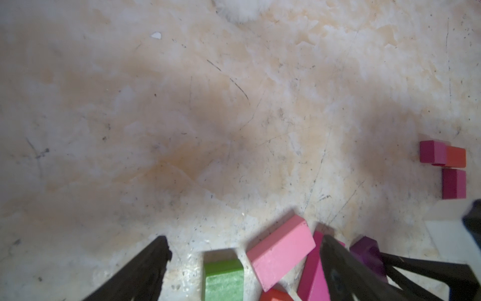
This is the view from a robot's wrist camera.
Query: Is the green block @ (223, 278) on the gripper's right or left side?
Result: left
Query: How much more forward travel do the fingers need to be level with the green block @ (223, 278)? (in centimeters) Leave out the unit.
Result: 1.0
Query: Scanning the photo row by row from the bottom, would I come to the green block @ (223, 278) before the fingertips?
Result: yes
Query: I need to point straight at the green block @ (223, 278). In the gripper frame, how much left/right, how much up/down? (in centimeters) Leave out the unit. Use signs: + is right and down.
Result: (-1.4, 5.1)
